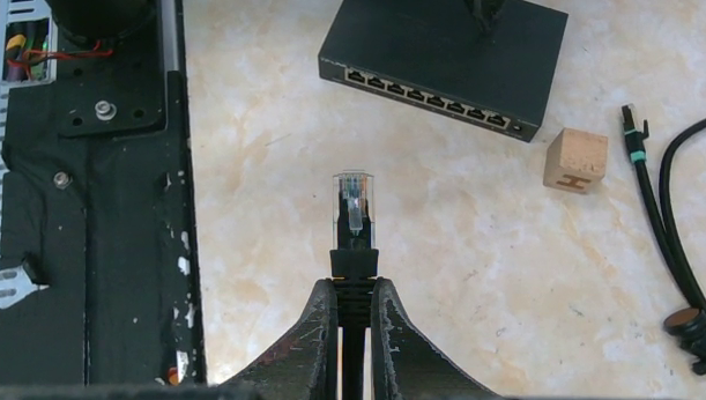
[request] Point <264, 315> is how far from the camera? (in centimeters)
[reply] 30.5 cm.
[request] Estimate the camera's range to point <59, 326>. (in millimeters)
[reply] 294 mm.
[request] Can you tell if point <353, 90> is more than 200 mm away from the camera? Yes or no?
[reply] Yes.
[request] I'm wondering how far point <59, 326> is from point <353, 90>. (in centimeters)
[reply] 24.1 cm.
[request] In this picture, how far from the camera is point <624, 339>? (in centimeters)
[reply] 30.0 cm.
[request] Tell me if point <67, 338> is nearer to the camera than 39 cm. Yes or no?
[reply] Yes.
